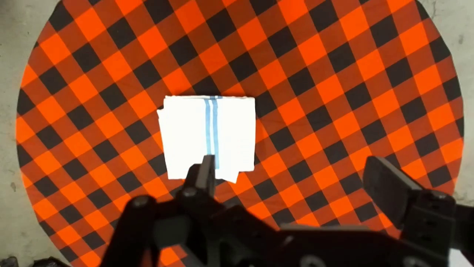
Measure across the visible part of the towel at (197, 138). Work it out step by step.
True size ≈ 18.1 cm
Endpoints: (161, 137), (255, 140)
Size in the image = √((255 - 161)² + (140 - 137)²) = 94 px
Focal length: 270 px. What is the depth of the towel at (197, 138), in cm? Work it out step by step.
Depth = focal length × true size / size in the image = 270 × 18.1 / 94 = 52.0 cm
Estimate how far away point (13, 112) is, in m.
1.23
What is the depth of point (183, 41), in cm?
48.4
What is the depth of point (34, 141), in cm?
55.0
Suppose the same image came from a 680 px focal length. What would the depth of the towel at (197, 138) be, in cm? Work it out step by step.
Depth = focal length × true size / size in the image = 680 × 18.1 / 94 = 130.9 cm
